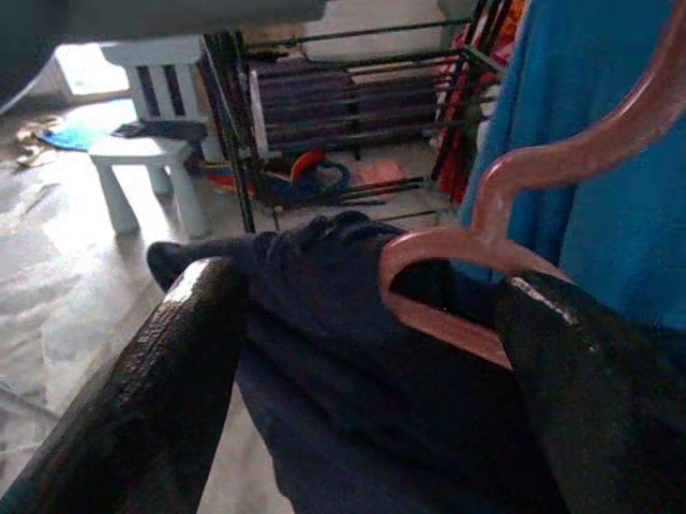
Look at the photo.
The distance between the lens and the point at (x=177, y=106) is 133.3 centimetres.
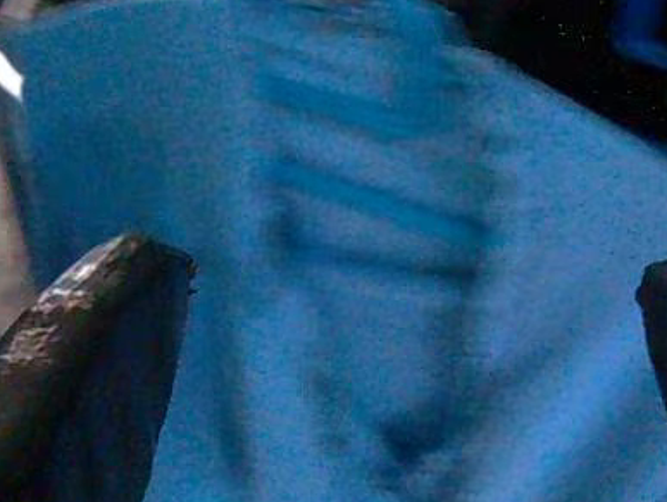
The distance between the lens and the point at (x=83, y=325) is 7.1 centimetres.
